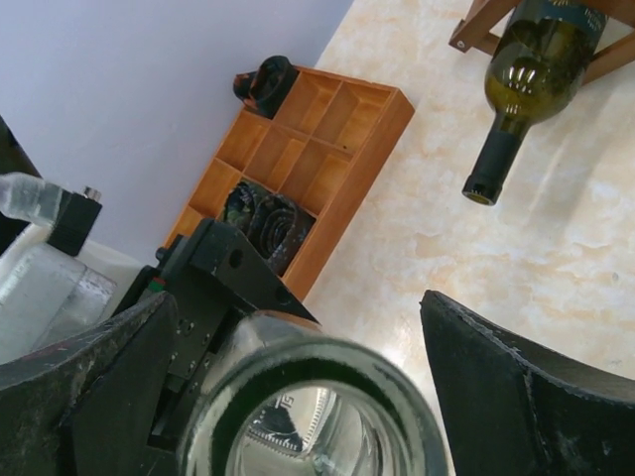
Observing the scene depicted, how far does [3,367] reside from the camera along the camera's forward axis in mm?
82

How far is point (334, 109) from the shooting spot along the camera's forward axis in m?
0.555

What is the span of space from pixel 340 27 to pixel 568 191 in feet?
1.424

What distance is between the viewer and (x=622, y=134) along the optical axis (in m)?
0.383

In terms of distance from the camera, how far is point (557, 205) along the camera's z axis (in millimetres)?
396

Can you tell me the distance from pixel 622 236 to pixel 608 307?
0.062m

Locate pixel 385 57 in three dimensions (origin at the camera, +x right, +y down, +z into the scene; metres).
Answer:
(0.092, -0.246, 0.583)

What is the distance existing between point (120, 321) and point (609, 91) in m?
0.465

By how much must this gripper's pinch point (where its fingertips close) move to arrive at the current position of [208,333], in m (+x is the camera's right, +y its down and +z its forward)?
(-0.040, 0.019, 0.033)

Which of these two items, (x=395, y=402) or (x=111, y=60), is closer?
(x=395, y=402)

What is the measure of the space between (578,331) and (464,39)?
0.918 ft

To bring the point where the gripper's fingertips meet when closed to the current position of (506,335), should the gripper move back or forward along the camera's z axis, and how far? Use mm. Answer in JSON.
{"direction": "back", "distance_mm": 43}

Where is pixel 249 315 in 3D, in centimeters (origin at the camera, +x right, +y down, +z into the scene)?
(-2.8, 3.2, 17.5)

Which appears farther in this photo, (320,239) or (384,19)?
(384,19)

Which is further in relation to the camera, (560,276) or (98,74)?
(98,74)

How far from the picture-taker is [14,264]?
0.109m

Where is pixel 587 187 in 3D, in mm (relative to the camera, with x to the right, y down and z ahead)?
(243, -45, 386)

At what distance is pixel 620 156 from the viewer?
37.9 centimetres

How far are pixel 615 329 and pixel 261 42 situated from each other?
0.578m

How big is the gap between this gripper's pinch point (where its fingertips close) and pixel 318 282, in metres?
0.378

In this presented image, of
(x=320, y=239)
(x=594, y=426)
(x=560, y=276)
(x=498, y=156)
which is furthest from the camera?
(x=320, y=239)

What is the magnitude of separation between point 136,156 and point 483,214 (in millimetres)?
461

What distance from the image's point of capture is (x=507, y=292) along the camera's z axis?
1.302ft

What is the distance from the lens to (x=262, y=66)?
625 millimetres

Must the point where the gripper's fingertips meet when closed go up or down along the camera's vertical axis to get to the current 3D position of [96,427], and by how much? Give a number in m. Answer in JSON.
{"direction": "down", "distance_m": 0.019}

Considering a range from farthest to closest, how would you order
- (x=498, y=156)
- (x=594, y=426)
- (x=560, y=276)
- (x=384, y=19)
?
(x=384, y=19) → (x=560, y=276) → (x=498, y=156) → (x=594, y=426)

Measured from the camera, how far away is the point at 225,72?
631 millimetres
